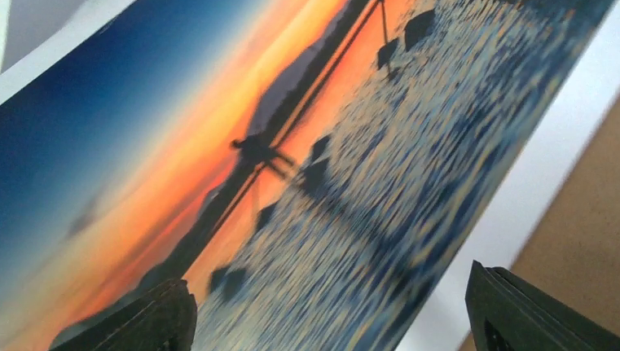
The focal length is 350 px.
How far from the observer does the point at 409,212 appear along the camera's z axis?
0.138 metres

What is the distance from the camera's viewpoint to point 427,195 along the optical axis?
0.449ft

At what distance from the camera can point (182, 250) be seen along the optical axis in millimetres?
189

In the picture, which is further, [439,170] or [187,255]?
[187,255]

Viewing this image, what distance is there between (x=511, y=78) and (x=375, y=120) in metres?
0.057

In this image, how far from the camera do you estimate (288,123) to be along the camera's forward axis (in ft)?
0.601

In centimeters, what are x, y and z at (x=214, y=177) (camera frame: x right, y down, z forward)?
(-5.2, 0.1, 19.5)

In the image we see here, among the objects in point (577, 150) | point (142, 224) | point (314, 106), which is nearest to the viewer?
point (577, 150)

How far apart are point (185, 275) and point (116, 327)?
0.403 feet

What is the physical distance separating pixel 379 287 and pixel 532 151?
0.077 m

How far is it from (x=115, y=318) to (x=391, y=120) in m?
0.125

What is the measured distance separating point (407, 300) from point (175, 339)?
0.269 ft

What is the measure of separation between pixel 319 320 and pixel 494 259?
2.81 inches

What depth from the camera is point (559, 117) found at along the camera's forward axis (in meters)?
0.123

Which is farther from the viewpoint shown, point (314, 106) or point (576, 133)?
point (314, 106)

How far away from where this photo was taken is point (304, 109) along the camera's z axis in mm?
180

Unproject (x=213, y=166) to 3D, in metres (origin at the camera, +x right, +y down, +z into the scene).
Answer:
(-0.054, -0.005, 0.198)

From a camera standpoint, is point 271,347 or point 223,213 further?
point 223,213

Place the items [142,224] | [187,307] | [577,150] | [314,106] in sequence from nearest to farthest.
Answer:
[187,307]
[577,150]
[314,106]
[142,224]

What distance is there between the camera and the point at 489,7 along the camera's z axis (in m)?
0.148

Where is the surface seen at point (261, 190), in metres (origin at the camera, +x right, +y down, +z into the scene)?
(-0.024, 0.007, 0.178)

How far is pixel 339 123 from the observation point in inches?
6.58

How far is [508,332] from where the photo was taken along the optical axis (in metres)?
0.074
